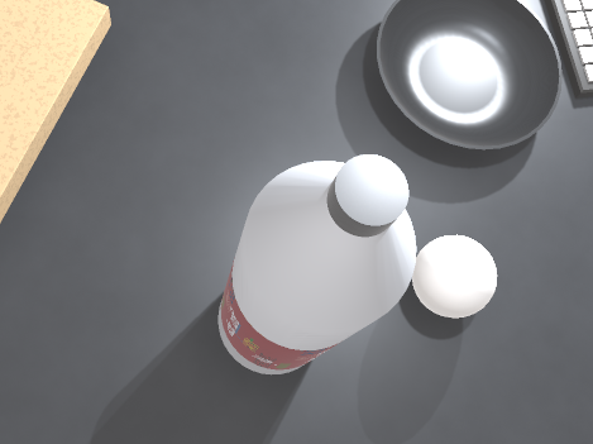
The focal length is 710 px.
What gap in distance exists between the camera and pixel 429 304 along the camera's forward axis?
1.838 ft

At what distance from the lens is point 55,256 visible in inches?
22.05

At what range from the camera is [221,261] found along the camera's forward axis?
0.581 metres

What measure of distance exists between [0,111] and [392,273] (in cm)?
37.8

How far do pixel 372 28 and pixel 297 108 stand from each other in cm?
11.3

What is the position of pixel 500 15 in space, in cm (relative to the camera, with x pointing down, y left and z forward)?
(-19.5, -19.3, 67.5)

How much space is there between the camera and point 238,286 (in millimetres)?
393

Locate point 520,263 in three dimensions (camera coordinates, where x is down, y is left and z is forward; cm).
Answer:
(3.7, -19.5, 62.2)

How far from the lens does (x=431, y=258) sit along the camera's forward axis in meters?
0.553

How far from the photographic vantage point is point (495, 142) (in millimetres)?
626

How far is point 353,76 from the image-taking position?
0.652 meters

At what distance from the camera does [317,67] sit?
64.8cm
